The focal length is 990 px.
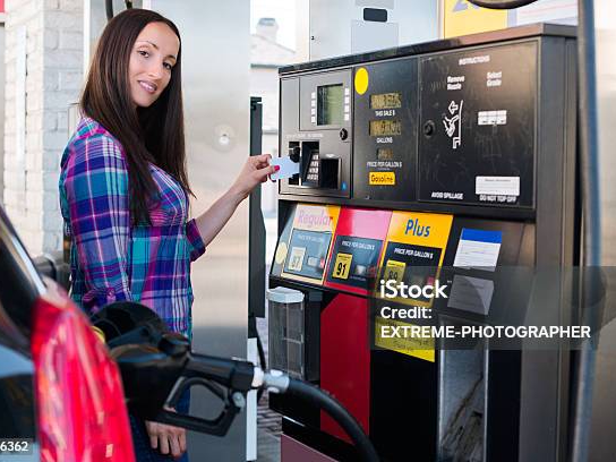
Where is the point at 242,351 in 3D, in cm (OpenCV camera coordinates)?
(-27, 49, 405)

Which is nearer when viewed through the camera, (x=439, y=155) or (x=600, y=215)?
(x=600, y=215)

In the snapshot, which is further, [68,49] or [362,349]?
[68,49]

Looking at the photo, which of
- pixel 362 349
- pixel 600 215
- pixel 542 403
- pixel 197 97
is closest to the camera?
pixel 600 215

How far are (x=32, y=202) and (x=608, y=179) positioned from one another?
12.6 feet

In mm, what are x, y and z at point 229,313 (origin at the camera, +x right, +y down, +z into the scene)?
(-320, 334, 4030)

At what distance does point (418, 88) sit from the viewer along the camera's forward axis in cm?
251

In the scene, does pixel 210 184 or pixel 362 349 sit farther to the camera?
pixel 210 184

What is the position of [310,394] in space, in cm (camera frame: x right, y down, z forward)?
(0, 23, 138)

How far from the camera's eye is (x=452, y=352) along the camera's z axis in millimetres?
2417

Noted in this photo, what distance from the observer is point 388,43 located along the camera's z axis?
11.7 ft

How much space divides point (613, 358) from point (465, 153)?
578 mm

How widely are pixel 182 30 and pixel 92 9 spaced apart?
570mm

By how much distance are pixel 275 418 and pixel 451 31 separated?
2897mm

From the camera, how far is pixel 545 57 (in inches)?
84.3

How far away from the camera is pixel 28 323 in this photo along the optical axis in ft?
3.36

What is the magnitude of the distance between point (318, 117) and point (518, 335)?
1.03 m

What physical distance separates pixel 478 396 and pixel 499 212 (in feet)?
1.56

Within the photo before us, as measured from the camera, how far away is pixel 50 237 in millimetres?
5167

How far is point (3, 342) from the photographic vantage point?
990mm

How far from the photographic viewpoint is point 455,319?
2345mm

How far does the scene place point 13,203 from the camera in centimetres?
610

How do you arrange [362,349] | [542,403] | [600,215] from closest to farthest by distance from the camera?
[600,215]
[542,403]
[362,349]
